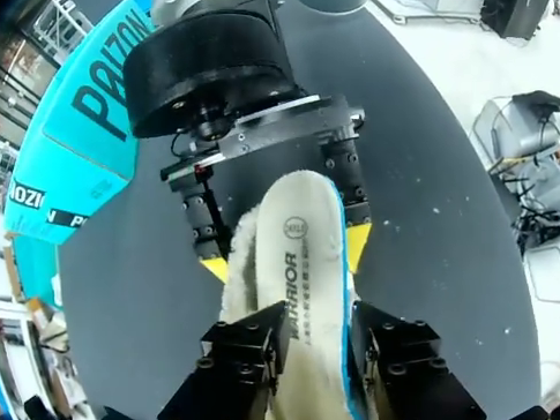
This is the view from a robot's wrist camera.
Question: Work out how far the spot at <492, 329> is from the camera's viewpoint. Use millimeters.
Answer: Around 122 mm

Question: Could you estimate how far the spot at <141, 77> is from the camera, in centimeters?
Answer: Around 7.1 cm

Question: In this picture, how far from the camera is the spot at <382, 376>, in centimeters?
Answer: Around 5.7 cm

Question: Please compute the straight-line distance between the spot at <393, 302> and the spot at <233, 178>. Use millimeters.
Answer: Around 172 mm

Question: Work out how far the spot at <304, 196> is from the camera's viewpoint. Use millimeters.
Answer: Around 129 mm

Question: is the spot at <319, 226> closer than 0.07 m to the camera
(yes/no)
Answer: No

